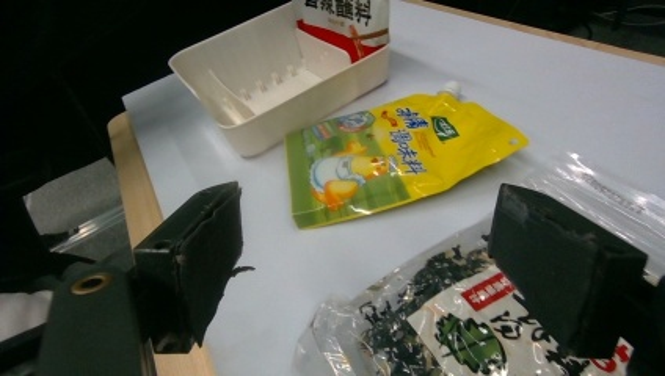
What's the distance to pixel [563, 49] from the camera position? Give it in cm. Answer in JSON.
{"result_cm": 39.9}
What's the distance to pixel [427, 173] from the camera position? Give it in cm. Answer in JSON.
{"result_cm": 29.0}
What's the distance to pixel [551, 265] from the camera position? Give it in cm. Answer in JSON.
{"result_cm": 7.4}
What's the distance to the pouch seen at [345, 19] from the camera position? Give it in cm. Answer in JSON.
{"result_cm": 38.7}
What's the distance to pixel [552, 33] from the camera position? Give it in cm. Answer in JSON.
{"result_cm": 44.8}
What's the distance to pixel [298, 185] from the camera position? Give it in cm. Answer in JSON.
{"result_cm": 31.1}
